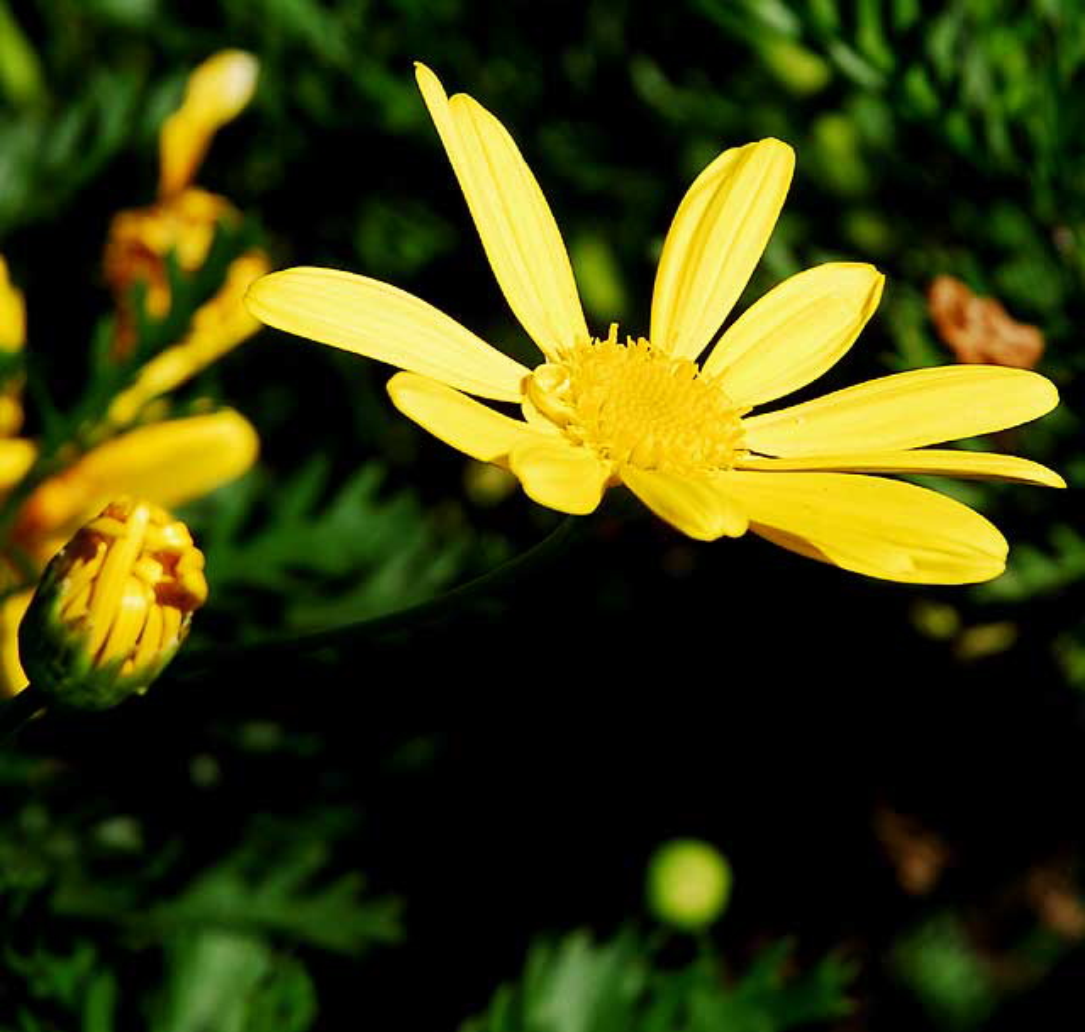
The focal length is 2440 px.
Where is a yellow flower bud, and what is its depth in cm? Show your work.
Location: (112, 607)
Opposite edges: (51, 699), (172, 517)
Apparent span = √((172 - 51)² + (699 - 517)²) = 219 px
Real span ≈ 1.3 cm
Distance from the camera = focal length · real span / apparent span = 2440 · 1.3 / 219 = 14.5 cm
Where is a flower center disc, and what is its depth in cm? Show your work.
Location: (638, 405)
Opposite edges: (533, 373), (740, 439)
Apparent span = √((740 - 533)² + (439 - 373)²) = 217 px
Real span ≈ 1.5 cm
Distance from the camera = focal length · real span / apparent span = 2440 · 1.5 / 217 = 16.9 cm
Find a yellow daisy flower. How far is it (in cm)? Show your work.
Location: (668, 383)
Opposite edges: (275, 275), (1062, 485)
Apparent span = √((1062 - 275)² + (485 - 275)²) = 815 px
Real span ≈ 5.6 cm
Distance from the camera = focal length · real span / apparent span = 2440 · 5.6 / 815 = 16.8 cm
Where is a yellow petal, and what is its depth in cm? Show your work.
Location: (919, 465)
Opposite edges: (740, 458), (1065, 482)
Apparent span = √((1065 - 740)² + (482 - 458)²) = 326 px
Real span ≈ 2.1 cm
Distance from the camera = focal length · real span / apparent span = 2440 · 2.1 / 326 = 15.7 cm
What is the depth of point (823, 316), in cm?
18.0
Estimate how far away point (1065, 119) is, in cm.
21.5
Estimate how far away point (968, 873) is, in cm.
28.0
